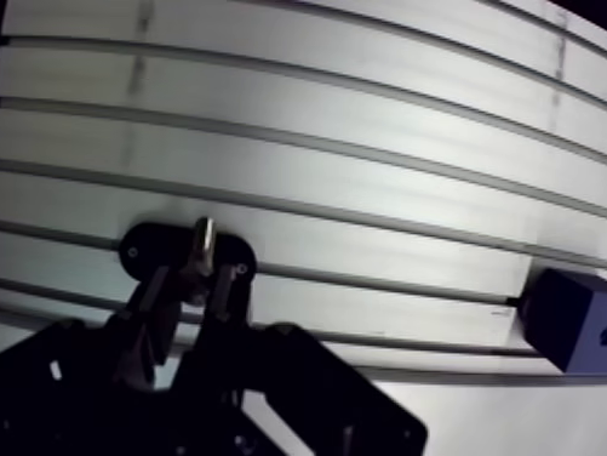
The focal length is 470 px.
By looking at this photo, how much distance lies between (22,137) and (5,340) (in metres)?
0.171

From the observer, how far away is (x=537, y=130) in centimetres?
36.2

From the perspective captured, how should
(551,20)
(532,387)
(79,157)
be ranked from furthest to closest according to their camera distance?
1. (532,387)
2. (551,20)
3. (79,157)

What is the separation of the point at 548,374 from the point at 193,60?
44.3cm

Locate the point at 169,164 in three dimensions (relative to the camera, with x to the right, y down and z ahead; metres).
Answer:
(-0.098, -0.047, 0.329)

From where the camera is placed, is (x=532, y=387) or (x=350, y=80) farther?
(x=532, y=387)

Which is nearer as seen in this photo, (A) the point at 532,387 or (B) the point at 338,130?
(B) the point at 338,130

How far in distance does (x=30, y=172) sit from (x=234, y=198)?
0.166 metres

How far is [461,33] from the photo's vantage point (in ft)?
1.098

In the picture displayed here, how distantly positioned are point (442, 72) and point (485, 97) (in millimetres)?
43

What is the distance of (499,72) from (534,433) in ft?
1.201

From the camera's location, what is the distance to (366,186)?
1.151ft

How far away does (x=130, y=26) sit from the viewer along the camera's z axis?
0.994ft

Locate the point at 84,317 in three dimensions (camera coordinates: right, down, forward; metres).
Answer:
(-0.179, 0.072, 0.345)

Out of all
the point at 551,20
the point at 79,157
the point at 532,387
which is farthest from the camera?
the point at 532,387

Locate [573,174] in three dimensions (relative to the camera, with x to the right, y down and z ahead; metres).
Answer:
(0.249, -0.051, 0.373)

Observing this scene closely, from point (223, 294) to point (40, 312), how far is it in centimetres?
27.6

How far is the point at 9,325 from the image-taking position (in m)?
0.325

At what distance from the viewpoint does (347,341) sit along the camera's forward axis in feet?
1.251

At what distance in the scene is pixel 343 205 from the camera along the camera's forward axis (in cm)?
35.1

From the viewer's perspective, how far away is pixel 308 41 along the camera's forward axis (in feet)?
1.059

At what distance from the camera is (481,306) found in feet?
1.268

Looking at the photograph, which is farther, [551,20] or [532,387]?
[532,387]
